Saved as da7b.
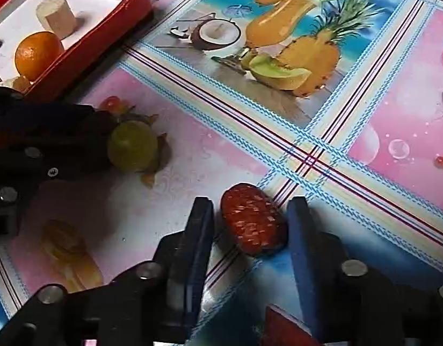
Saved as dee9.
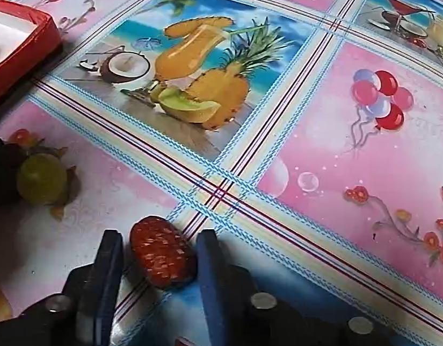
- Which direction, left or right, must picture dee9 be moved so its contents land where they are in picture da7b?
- right
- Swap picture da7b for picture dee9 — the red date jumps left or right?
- left
